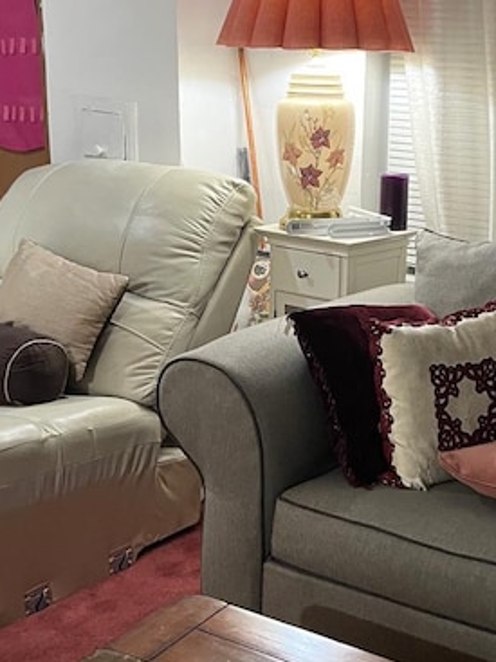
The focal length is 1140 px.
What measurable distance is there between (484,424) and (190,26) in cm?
190

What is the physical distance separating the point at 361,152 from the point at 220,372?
1538 millimetres

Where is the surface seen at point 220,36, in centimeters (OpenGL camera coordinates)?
(-7, 86, -338)

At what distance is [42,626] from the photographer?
2.75 metres

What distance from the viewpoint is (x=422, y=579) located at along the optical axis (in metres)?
2.19

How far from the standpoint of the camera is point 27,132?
171 inches

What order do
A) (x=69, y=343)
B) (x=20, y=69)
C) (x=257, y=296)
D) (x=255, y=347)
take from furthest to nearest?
(x=20, y=69) > (x=257, y=296) > (x=69, y=343) > (x=255, y=347)

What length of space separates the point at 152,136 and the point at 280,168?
458 mm

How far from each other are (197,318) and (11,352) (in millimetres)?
489

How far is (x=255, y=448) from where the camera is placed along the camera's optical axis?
2397mm

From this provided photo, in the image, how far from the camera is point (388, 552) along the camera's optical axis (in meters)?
2.23

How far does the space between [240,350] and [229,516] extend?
1.18 ft

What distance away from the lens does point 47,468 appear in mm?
2760

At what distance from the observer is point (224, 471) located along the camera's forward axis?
246cm

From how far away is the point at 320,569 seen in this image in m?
2.35

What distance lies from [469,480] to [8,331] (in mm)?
1290

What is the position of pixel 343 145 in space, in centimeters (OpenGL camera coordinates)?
(29, 55, -339)

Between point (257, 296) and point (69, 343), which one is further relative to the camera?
point (257, 296)

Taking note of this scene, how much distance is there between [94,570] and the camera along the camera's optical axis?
9.69ft

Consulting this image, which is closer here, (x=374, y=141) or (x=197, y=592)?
(x=197, y=592)

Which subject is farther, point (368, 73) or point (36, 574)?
point (368, 73)

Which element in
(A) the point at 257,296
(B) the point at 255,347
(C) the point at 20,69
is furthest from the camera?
(C) the point at 20,69

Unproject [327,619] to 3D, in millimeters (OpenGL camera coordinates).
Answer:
(166, -603, -2362)
